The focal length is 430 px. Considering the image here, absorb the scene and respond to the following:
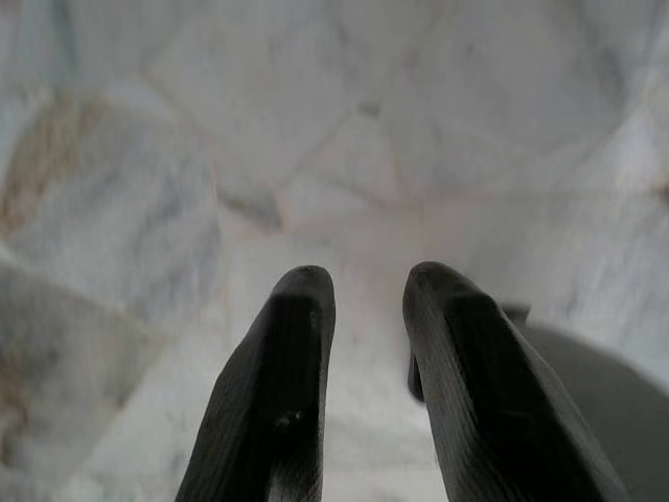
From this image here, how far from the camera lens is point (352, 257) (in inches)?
26.17

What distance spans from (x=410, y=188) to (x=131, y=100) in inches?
21.51

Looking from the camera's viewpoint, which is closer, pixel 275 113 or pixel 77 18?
pixel 275 113

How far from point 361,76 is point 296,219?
0.252 metres

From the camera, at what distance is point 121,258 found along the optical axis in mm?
709

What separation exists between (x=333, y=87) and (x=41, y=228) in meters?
0.577

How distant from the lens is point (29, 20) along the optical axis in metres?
0.848

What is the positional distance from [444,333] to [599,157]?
0.700m

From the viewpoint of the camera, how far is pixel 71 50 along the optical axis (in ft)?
2.738

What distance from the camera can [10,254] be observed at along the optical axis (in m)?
0.762

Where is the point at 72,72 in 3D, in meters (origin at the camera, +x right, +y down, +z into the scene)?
(-0.525, -0.350, 0.827)

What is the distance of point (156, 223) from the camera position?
70.3cm

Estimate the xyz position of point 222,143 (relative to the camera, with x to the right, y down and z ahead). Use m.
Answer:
(-0.195, -0.177, 0.704)

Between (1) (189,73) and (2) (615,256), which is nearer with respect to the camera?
(2) (615,256)

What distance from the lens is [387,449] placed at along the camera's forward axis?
0.650m

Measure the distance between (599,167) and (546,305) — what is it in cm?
22.5

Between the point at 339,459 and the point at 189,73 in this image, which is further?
the point at 189,73

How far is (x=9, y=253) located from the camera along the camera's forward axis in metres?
0.762

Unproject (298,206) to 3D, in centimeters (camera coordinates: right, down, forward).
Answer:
(-6.4, -6.9, 67.7)

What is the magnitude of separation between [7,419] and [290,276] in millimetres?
995

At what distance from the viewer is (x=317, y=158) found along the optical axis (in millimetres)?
678
